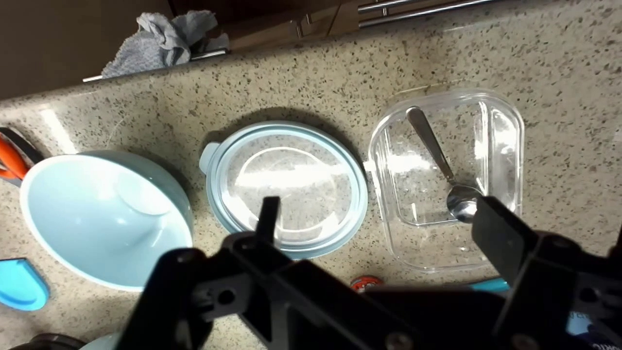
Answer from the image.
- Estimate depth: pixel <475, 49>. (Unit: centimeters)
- approx. 32.1 centimeters
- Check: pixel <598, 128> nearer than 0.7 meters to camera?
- yes
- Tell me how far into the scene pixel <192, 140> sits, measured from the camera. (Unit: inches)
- approx. 15.8 inches
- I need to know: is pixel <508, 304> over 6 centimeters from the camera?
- yes
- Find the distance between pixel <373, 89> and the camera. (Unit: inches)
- approx. 13.8 inches
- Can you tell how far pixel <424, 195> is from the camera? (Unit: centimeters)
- approx. 40.6 centimeters
